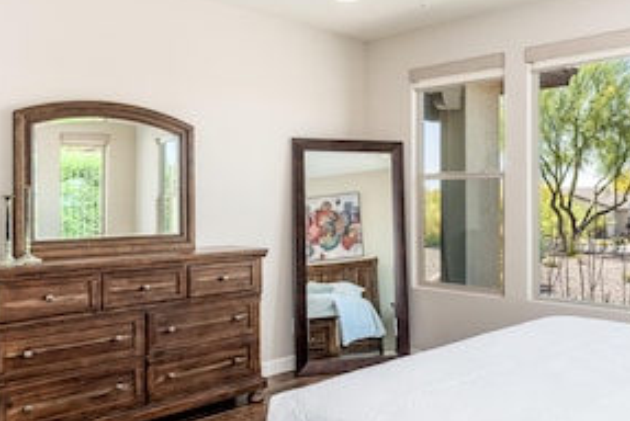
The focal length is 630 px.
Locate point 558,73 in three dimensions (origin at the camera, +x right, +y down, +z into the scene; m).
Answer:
(1.65, -0.93, 4.06)

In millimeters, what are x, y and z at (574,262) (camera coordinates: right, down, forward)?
(1718, 339, 4010)

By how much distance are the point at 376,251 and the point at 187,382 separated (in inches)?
69.0

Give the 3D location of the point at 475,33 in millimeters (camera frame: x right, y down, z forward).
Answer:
(1166, -1276, 4421)

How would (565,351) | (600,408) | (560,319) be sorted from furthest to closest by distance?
(560,319), (565,351), (600,408)

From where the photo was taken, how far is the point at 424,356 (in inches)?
81.1

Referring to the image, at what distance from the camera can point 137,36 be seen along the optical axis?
398cm

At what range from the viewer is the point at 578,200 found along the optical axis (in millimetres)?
4001

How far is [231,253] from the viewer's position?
3.88 metres

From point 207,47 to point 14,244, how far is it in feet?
5.61

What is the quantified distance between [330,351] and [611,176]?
2.34 m

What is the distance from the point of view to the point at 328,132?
5.05m

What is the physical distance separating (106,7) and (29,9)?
0.42 meters

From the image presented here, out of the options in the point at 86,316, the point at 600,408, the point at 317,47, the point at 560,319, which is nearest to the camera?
the point at 600,408

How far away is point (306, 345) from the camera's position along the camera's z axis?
15.3ft

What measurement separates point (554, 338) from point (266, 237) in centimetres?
266

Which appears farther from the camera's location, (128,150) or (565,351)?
(128,150)

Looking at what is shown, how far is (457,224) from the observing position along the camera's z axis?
4698mm

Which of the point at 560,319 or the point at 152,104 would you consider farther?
the point at 152,104

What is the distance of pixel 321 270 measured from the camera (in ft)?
15.6

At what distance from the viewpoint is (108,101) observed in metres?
3.86

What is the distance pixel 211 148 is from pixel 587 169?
2489 mm

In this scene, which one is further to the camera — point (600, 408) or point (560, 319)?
point (560, 319)
